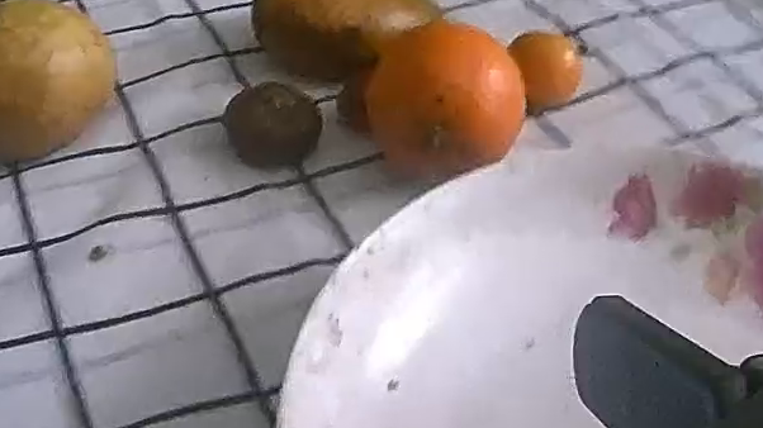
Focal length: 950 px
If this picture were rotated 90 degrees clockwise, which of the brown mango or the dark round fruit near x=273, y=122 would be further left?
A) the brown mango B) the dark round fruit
B

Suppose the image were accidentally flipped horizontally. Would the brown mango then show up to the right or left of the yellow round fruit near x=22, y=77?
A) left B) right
A

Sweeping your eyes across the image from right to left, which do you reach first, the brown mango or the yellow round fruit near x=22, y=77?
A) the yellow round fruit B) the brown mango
B

